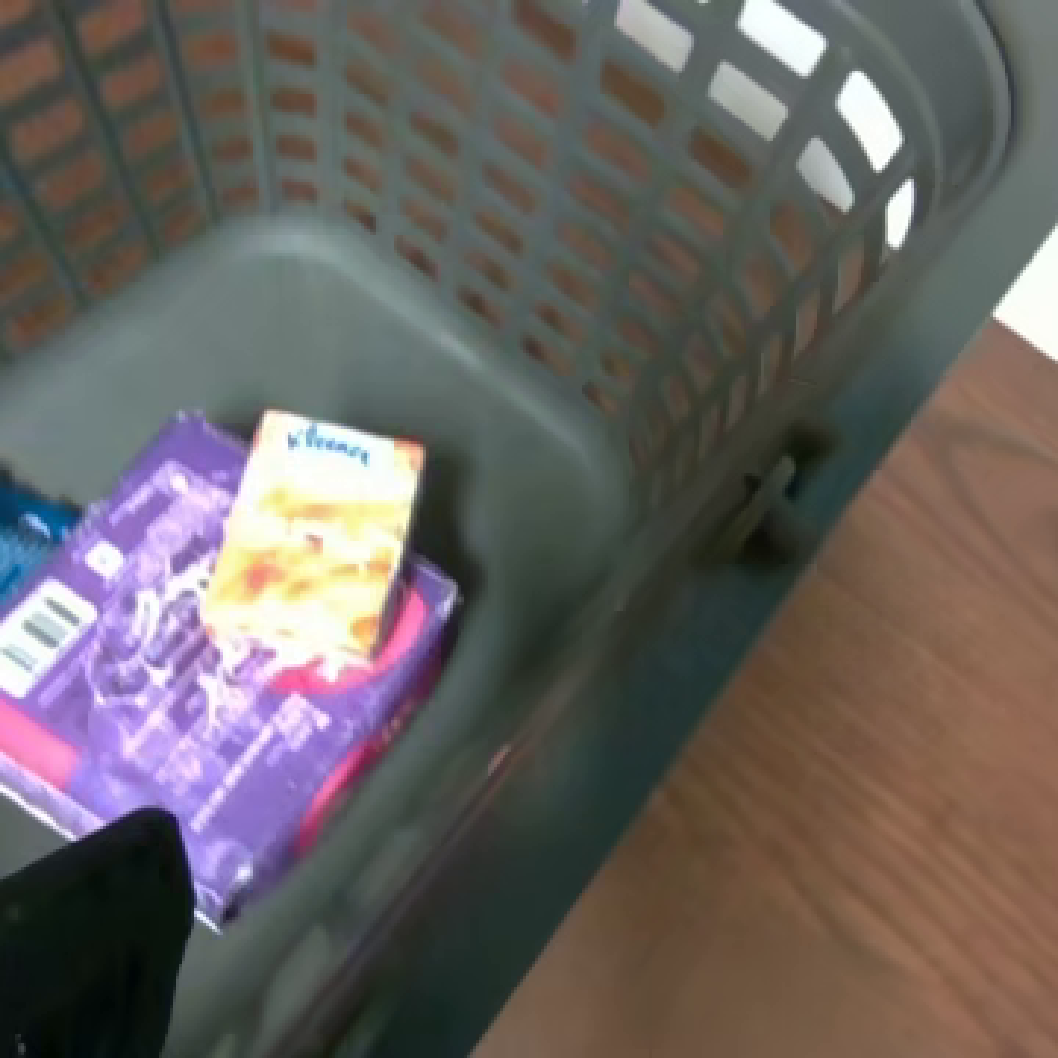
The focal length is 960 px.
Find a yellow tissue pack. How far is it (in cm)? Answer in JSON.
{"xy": [321, 545], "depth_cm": 30.0}
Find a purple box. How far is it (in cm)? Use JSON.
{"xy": [133, 721], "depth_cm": 28.8}
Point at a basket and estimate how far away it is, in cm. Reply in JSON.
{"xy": [953, 207], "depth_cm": 20.1}
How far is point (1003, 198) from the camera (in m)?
0.195
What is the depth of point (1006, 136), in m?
0.206
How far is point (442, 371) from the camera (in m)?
0.426
